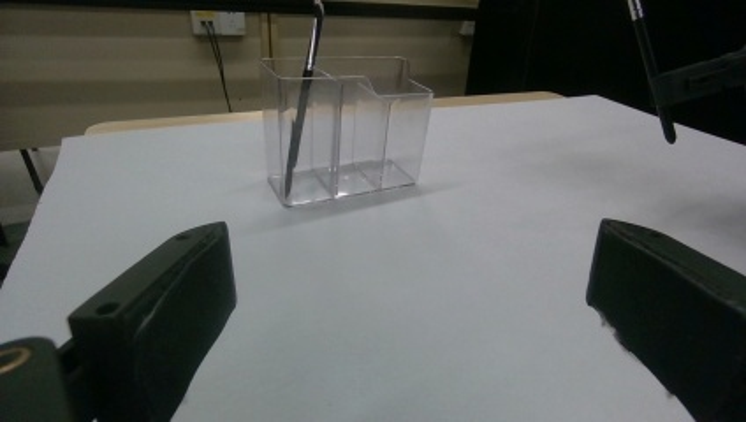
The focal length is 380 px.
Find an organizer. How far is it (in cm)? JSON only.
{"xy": [363, 132], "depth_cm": 29.4}
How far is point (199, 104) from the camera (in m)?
1.398
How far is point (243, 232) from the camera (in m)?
0.272
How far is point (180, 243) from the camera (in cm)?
7.5
